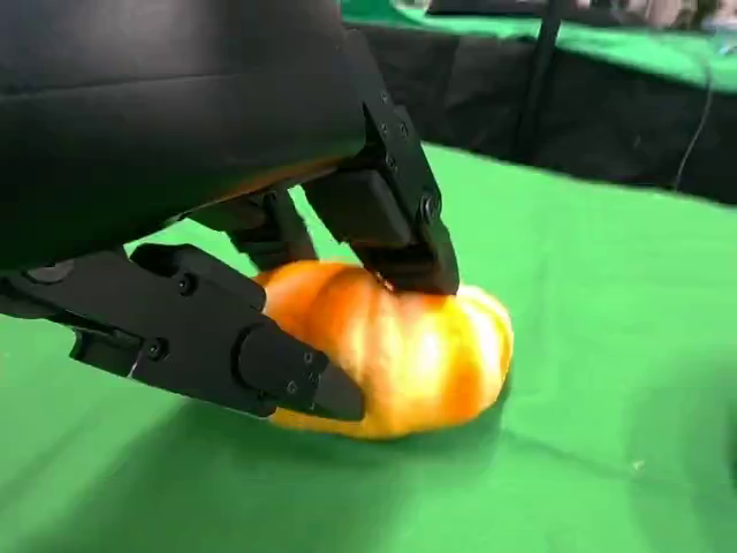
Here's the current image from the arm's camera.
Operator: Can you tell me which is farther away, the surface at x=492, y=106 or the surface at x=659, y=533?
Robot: The surface at x=492, y=106
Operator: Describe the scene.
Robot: A black robotic gripper is around a rounded, ridged orange and yellow object. The object rests on a green surface, with a dark barrier behind it. The background beyond is blurry.
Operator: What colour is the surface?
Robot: Green
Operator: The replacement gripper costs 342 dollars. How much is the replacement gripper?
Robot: The replacement gripper costs 342 dollars.
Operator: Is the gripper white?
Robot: Black
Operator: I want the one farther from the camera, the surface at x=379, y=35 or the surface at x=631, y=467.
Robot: The surface at x=379, y=35
